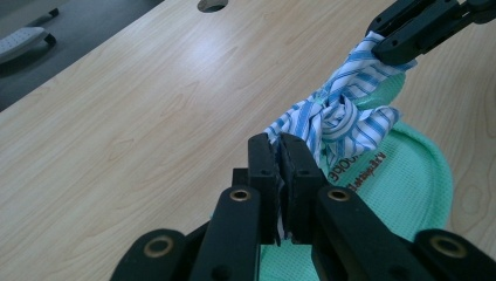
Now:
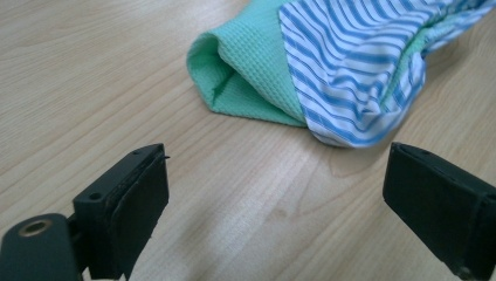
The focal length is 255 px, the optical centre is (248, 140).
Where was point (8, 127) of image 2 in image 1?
out of view
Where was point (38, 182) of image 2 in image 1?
out of view
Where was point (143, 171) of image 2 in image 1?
on the gripper
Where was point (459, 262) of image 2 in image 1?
on the gripper
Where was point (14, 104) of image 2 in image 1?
out of view
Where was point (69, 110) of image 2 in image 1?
out of view
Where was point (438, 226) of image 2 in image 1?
on the gripper
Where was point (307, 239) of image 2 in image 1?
out of view
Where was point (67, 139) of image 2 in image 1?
out of view
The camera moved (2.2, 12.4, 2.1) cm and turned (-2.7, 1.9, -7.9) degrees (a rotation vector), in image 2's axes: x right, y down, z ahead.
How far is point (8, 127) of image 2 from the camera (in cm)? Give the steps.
Match in image 1: out of view, so can't triangulate
Depth ≈ 15.6 cm
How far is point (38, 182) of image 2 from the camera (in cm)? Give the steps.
Match in image 1: out of view, so can't triangulate
Depth ≈ 13.6 cm
